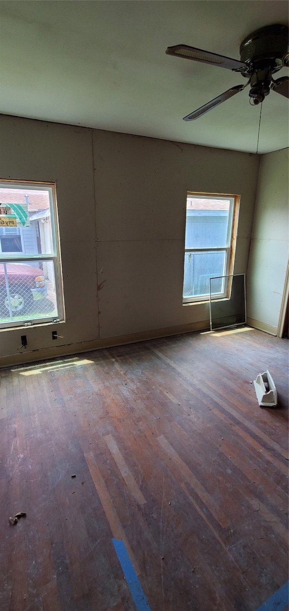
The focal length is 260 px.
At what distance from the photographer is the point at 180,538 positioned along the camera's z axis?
1.38 metres

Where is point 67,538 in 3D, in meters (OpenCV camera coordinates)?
(-0.40, 1.21, 1.38)

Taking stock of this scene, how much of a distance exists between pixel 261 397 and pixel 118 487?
4.94ft

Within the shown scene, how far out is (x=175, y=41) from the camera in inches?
61.9

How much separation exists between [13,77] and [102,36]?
32.8 inches

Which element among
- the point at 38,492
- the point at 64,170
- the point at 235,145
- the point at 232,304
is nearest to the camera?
the point at 38,492

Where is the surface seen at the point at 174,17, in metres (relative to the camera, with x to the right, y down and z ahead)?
(0.16, -1.52, 1.40)

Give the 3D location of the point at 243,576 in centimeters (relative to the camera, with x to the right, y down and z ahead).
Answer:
(46, 126, 123)

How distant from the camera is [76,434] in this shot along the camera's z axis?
2088 mm

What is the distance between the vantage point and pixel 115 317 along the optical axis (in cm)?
366

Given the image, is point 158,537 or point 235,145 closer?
point 158,537

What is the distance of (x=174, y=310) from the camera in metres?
4.09

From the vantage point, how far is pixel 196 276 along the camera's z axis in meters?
4.25

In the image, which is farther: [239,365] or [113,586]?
[239,365]

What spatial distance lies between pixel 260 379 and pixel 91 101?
303 centimetres

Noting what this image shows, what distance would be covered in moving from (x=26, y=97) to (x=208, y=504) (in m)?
3.31

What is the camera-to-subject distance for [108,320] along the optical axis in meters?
3.62

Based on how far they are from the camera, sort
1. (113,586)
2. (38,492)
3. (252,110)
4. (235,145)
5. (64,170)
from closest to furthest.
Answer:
(113,586) < (38,492) < (252,110) < (64,170) < (235,145)

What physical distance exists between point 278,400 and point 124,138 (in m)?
3.39

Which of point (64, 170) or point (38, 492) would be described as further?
point (64, 170)

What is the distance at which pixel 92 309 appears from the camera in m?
3.48

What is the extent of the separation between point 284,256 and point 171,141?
230 centimetres

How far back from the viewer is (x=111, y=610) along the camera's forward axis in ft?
3.62
